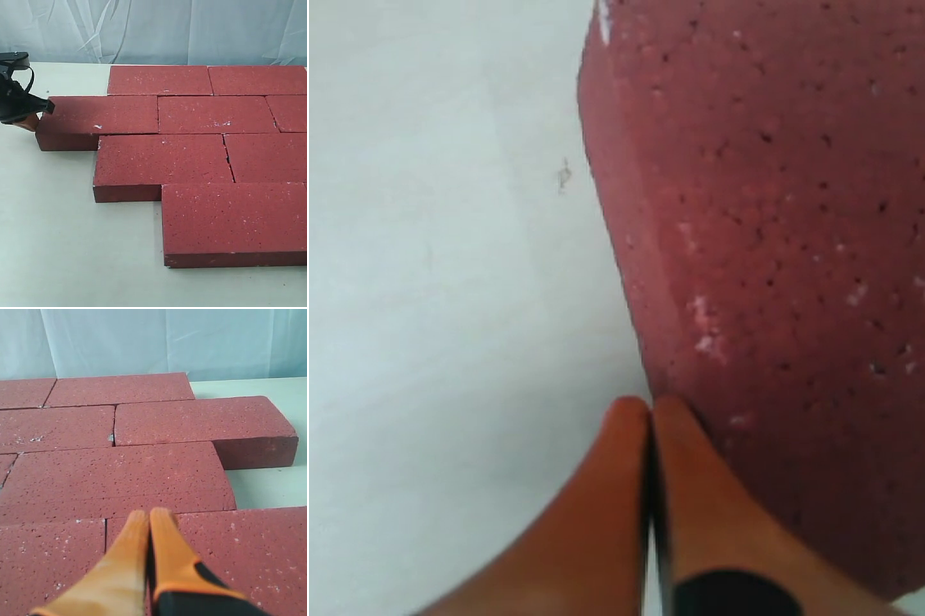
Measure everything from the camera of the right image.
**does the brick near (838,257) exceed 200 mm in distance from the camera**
nope

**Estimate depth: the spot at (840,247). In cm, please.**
~10.9 cm

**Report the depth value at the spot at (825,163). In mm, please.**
~109 mm

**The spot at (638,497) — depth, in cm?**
~8.4 cm

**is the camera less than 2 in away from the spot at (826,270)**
nope

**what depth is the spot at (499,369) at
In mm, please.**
~150 mm

